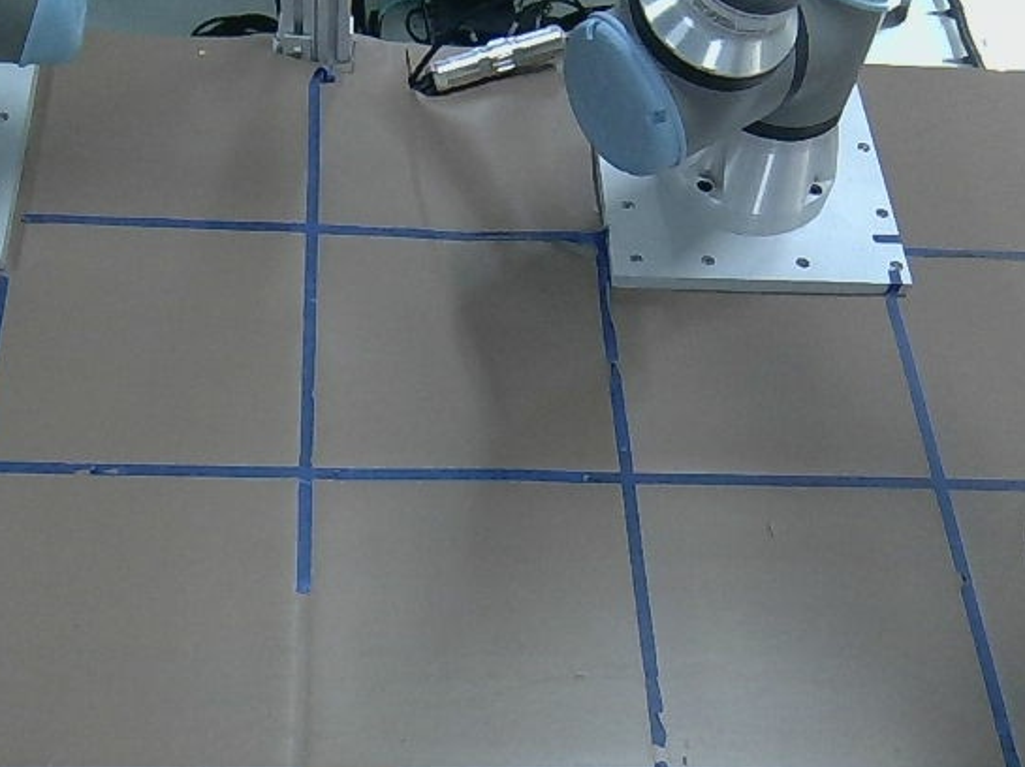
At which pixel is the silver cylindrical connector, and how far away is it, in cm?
(503, 53), 117.6 cm
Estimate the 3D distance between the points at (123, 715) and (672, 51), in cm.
56.7
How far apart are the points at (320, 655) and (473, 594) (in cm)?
11.6
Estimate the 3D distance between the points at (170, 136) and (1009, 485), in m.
0.748
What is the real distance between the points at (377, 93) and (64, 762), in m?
0.667
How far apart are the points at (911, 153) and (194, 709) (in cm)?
80.9
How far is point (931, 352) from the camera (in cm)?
105.2
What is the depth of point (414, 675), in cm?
89.3
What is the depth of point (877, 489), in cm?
98.7
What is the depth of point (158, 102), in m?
1.154
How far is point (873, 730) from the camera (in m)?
0.885
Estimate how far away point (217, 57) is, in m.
1.183
